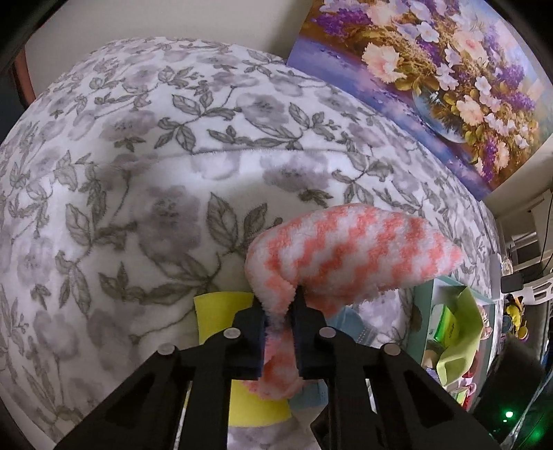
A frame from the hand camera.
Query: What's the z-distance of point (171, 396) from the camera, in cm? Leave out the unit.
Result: 4.8
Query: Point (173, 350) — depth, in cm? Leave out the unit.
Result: 6.4
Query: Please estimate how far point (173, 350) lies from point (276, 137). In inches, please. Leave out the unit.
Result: 8.6
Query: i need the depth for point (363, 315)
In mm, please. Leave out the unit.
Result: 180
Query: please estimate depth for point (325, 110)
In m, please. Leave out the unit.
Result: 0.263
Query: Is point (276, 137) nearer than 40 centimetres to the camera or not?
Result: yes
